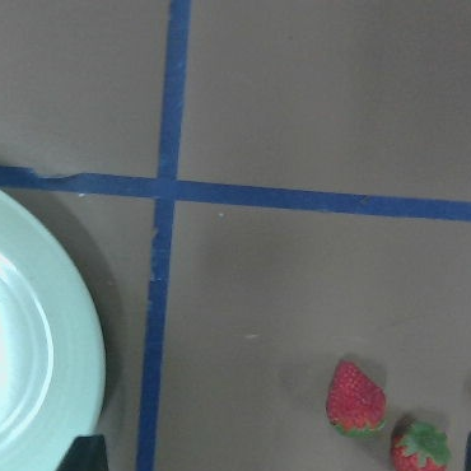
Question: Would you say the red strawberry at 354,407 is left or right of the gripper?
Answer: My answer: right.

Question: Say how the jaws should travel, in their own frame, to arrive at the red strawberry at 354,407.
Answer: Go 1.7 inches to the right, 1.7 inches down and 5.4 inches forward.

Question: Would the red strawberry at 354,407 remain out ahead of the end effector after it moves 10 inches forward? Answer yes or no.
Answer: No

